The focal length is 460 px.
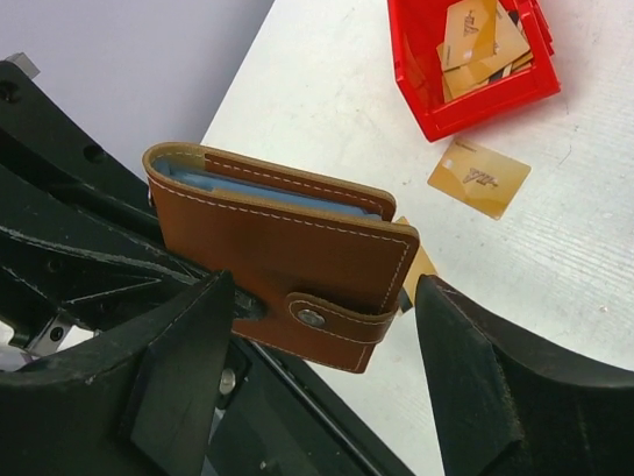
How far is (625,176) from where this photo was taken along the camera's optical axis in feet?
1.086

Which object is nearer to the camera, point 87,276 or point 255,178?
point 255,178

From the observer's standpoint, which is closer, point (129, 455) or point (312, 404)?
point (129, 455)

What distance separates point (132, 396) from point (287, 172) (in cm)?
7.4

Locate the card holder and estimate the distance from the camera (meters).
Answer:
(276, 255), 0.144 meters

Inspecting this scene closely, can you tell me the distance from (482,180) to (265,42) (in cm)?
45.4

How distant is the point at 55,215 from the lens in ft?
0.512

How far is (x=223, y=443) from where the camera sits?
0.532 m

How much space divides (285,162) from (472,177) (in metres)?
0.262

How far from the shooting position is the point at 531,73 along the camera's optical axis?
356mm

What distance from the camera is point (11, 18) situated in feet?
1.929

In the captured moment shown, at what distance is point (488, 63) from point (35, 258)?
1.324 feet

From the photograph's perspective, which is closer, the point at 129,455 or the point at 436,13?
the point at 129,455

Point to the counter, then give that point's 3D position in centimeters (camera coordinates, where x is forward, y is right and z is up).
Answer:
(615,214), at (32.9, 22.2, 1.7)

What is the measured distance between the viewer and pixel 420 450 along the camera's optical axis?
1.256 ft

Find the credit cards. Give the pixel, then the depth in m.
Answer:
(475, 34), 0.441 m

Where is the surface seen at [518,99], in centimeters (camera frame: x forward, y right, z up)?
(37.0, 16.8, 11.5)

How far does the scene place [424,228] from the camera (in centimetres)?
43.5

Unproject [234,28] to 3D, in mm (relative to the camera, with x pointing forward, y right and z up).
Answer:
(766, -139, 354)

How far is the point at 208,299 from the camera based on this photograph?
0.121 meters

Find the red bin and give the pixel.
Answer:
(492, 108)
